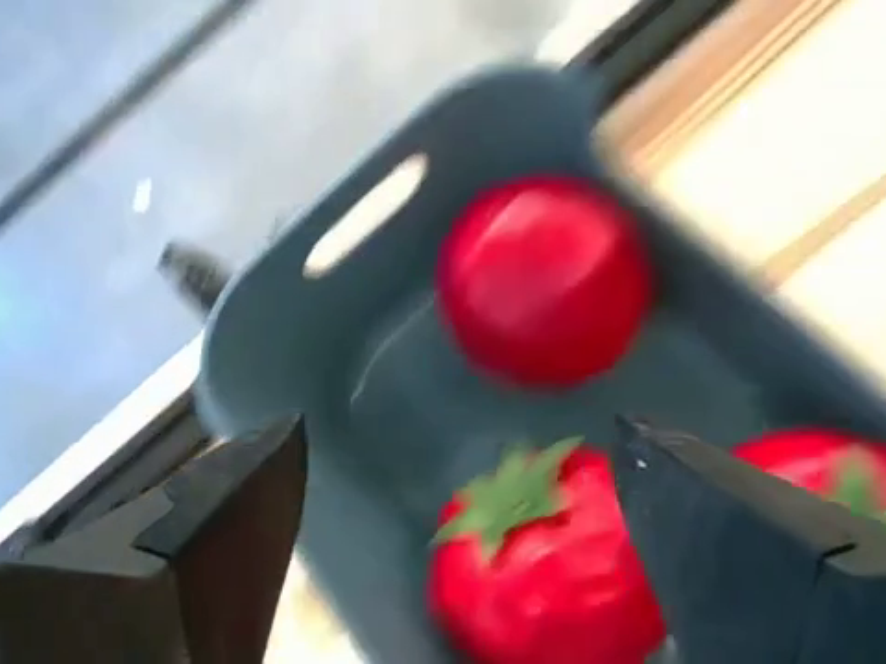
### depth from camera for the red tomato at (803, 454)
Roughly is fine. Spell it out.
fifteen centimetres

### To grab the red tomato at (803, 454), do I steer left or right?
right

### In the gripper's frame of reference, is the red tomato at (803, 454) up or down from the jaws' axis, and how much? Roughly is fine. Spell it out.
two centimetres down

